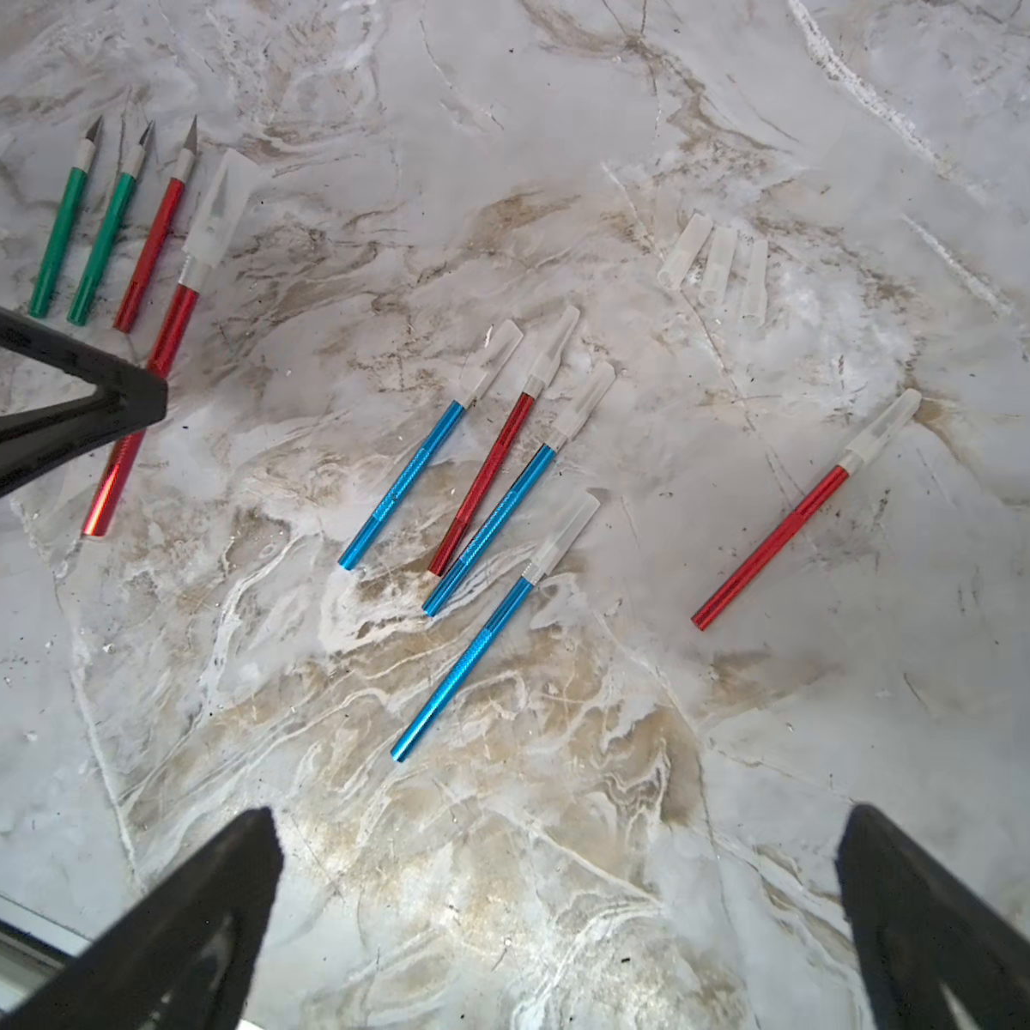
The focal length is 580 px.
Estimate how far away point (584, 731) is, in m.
0.256
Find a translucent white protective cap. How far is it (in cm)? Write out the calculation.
Location: (592, 391)
Endpoints: (551, 448), (611, 365)
Span in pixels = √((611 - 551)² + (448 - 365)²) = 102 px
Real span ≈ 4.9 cm
Distance = focal length × real span / span in pixels = 580 × 4.9 / 102 = 27.9 cm
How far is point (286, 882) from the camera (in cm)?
25.6
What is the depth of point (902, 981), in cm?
8.1
